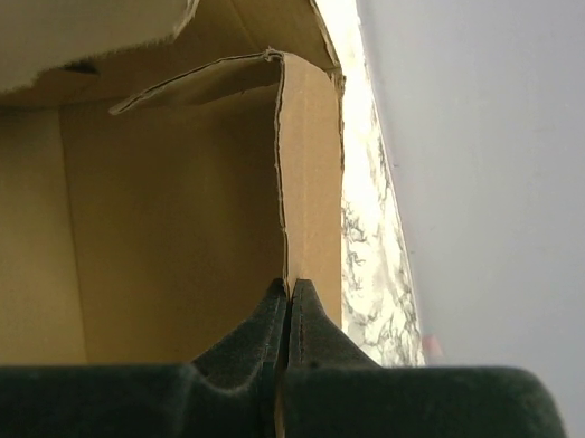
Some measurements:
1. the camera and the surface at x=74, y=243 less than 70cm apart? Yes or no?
Yes
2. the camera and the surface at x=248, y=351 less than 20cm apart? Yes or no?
Yes
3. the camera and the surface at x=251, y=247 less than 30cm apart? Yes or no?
Yes
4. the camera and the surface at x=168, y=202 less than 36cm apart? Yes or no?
Yes
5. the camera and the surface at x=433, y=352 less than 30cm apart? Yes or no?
No
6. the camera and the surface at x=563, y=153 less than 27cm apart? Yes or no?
No
